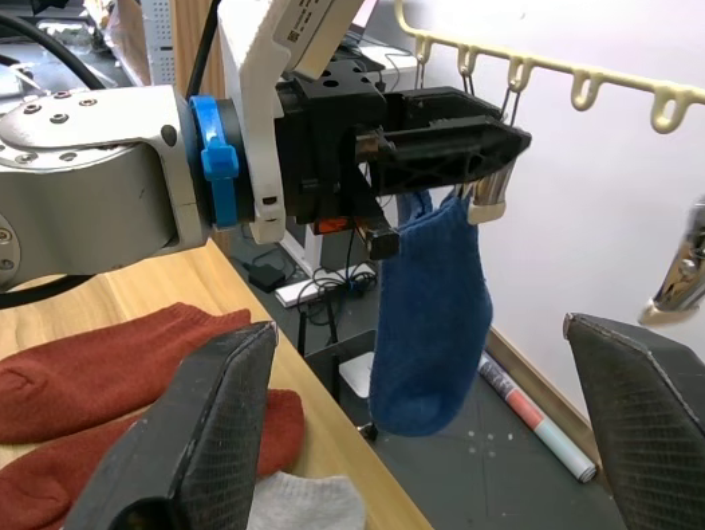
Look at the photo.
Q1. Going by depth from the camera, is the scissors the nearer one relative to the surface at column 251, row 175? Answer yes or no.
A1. No scissors in this image.

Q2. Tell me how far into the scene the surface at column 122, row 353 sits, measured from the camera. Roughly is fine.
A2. About 0.40 m.

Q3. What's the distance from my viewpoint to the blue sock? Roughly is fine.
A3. About 0.32 m.

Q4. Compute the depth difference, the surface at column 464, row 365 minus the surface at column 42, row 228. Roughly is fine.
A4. About 0.17 m.

